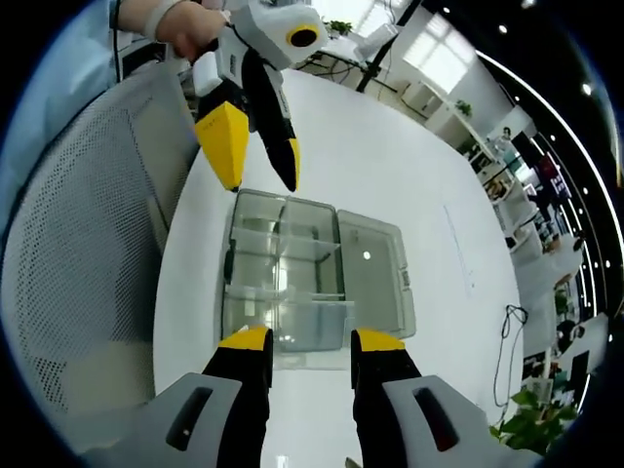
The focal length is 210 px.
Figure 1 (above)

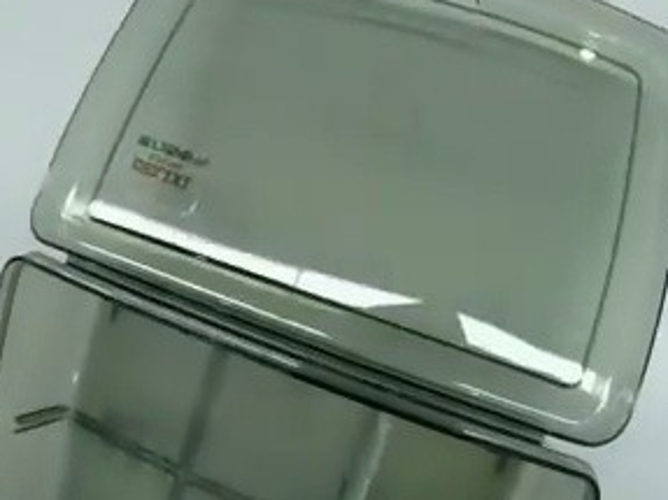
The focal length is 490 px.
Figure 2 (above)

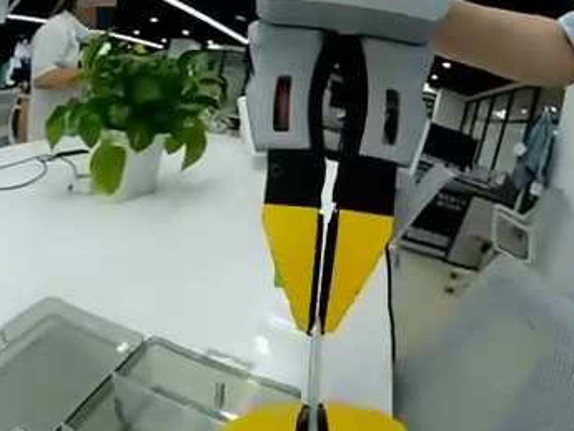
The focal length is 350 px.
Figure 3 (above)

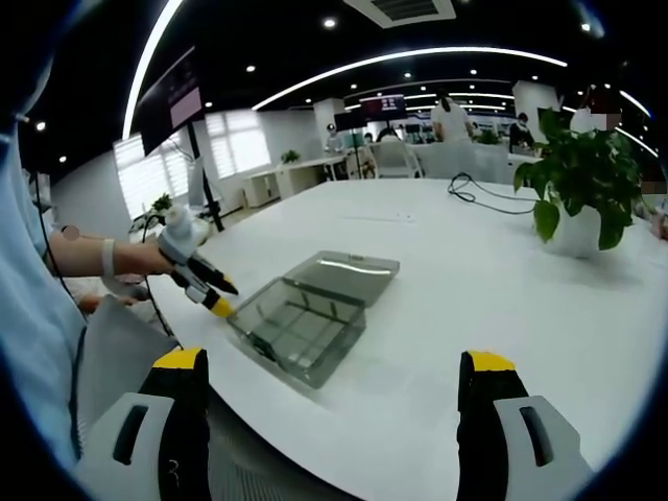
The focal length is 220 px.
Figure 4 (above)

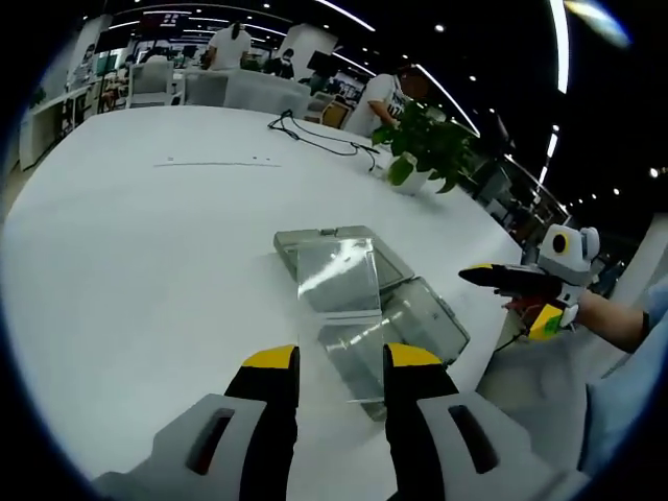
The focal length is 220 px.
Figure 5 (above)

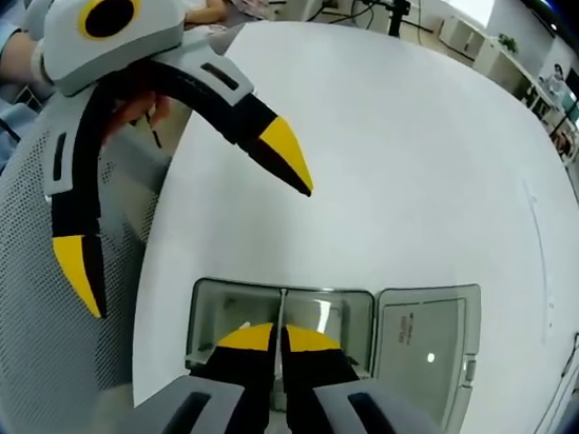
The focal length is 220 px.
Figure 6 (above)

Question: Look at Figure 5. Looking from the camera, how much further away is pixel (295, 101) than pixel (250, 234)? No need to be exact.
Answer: Approx. 684 millimetres.

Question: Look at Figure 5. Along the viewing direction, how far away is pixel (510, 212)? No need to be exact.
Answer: Approx. 4099 millimetres.

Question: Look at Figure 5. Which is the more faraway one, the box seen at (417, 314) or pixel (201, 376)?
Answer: The box seen at (417, 314).

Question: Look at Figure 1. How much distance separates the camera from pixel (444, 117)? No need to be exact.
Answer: Approx. 2599 millimetres.

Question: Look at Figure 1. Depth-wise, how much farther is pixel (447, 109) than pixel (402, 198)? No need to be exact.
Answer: Approx. 2113 millimetres.

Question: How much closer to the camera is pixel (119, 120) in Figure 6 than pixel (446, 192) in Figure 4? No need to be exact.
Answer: 669 millimetres.

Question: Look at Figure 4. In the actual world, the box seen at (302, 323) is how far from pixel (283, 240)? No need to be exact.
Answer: Approx. 353 millimetres.

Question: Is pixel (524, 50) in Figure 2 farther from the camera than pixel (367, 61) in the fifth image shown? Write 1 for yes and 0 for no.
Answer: 0

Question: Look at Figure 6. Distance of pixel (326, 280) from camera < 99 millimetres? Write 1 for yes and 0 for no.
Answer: 0

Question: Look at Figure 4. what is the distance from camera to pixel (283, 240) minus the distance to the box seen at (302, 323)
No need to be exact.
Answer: Approx. 308 millimetres.

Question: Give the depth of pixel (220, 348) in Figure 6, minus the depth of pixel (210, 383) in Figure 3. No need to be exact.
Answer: -148 millimetres.

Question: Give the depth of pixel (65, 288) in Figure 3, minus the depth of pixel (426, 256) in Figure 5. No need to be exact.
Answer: -116 millimetres.

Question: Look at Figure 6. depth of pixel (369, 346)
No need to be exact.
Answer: Approx. 121 millimetres.

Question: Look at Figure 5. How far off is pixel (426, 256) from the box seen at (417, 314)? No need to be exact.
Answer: Approx. 183 millimetres.

